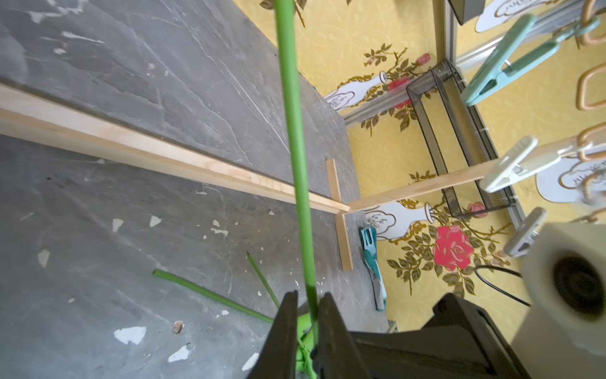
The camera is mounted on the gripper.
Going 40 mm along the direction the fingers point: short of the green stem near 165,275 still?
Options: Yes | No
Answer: Yes
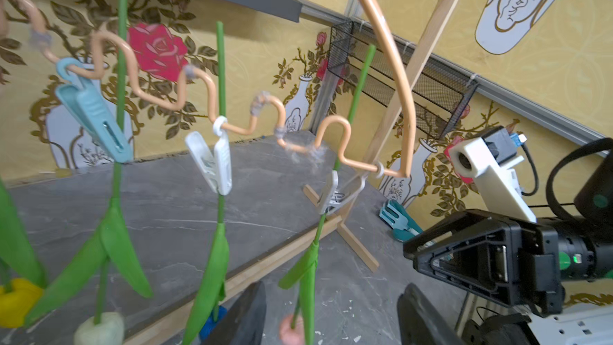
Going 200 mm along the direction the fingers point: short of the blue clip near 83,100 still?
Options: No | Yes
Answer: No
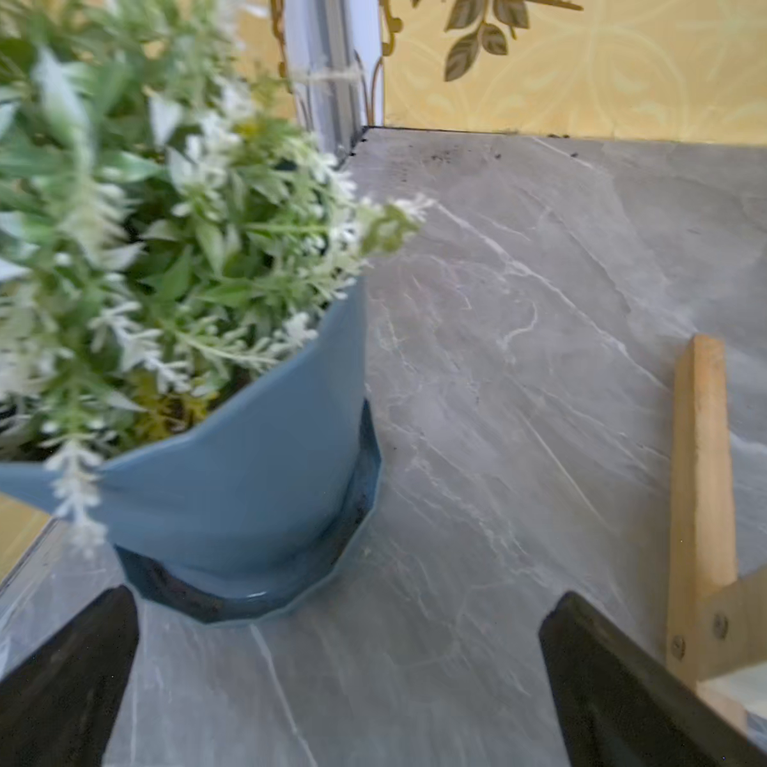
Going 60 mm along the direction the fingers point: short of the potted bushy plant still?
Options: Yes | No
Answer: No
